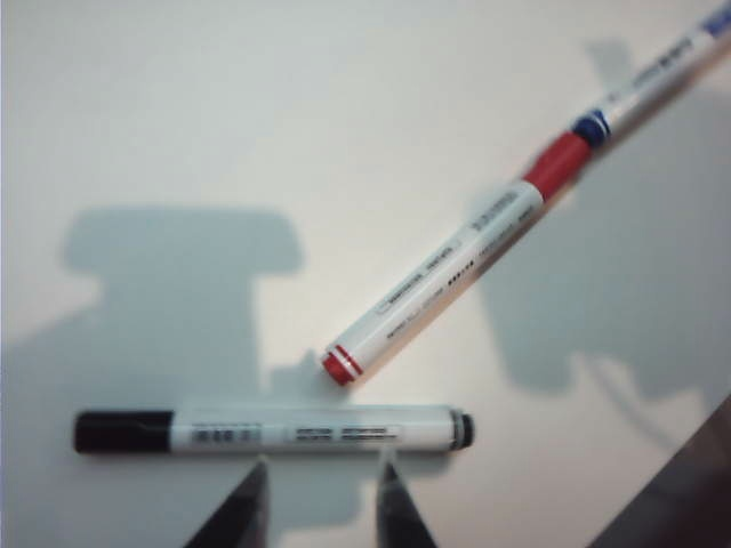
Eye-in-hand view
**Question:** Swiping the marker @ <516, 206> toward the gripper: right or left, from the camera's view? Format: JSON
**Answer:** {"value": "left"}

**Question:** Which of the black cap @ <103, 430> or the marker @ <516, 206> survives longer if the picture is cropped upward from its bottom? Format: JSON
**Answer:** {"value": "the marker"}

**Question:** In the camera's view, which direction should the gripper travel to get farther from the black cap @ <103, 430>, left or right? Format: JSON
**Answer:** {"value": "right"}

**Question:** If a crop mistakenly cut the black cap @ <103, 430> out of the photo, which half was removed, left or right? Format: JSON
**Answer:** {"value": "left"}

